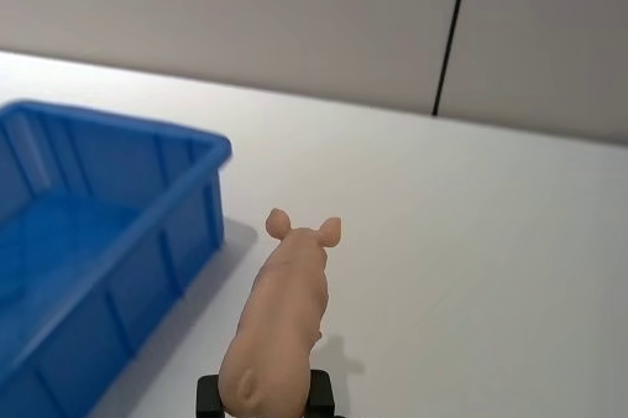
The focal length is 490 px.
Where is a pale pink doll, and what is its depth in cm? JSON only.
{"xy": [288, 306], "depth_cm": 16.5}
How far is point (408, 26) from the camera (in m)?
0.405
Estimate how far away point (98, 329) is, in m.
0.222
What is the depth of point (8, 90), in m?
0.532
